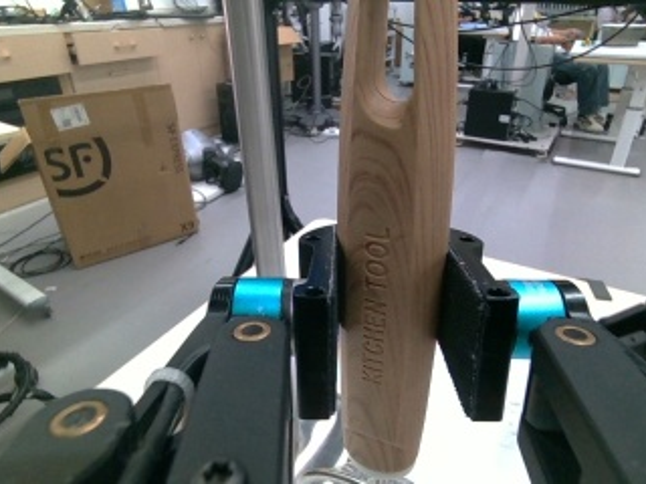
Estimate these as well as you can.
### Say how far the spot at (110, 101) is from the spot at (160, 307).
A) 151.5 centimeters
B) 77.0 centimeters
B

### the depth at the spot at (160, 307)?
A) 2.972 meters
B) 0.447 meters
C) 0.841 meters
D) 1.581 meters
D

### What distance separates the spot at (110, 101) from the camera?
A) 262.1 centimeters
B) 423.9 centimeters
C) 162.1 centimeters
C

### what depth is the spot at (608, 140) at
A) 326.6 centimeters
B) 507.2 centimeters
A

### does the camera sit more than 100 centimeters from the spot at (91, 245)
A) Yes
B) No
A

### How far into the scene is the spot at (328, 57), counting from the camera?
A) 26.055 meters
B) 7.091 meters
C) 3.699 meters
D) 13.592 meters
C

